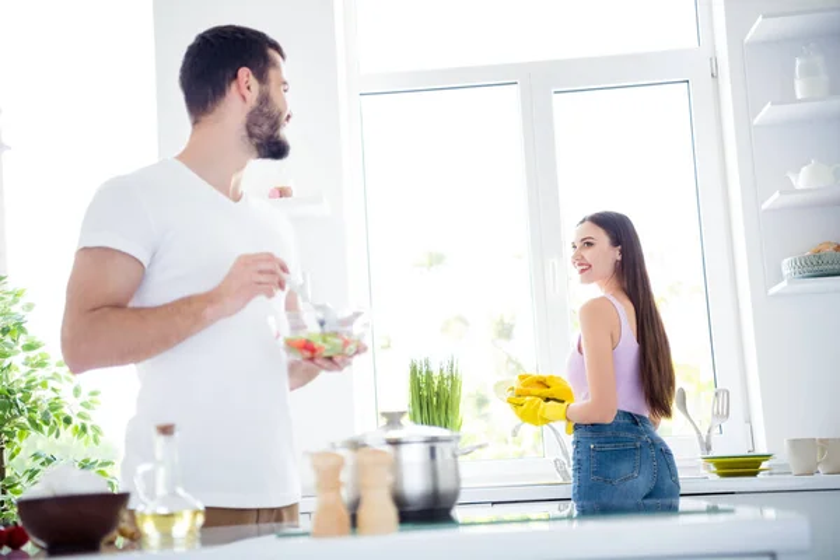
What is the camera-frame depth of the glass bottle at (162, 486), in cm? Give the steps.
Edges: (167, 423), (170, 548)
True size parallel to the image plane ≈ 15.8 cm
Size in the image = √((170 - 167)² + (548 - 423)²) = 125 px
Focal length ≈ 1060 px
Depth = focal length · true size / size in the image = 1060 · 15.8 / 125 = 134.0 cm
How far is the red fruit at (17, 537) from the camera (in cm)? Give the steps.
Edges: (17, 524), (17, 550)
True size parallel to the image plane ≈ 3.4 cm
Size in the image = 550 - 524 = 26 px
Depth = focal length · true size / size in the image = 1060 · 3.4 / 26 = 138.6 cm
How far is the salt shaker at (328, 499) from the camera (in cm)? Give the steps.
Edges: (330, 451), (331, 537)
True size parallel to the image plane ≈ 10.8 cm
Size in the image = √((331 - 330)² + (537 - 451)²) = 86 px
Depth = focal length · true size / size in the image = 1060 · 10.8 / 86 = 133.1 cm
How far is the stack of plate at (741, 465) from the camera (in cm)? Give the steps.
Edges: (702, 459), (772, 456)
True size parallel to the image plane ≈ 21.5 cm
Size in the image = √((772 - 702)² + (459 - 456)²) = 70 px
Depth = focal length · true size / size in the image = 1060 · 21.5 / 70 = 325.6 cm
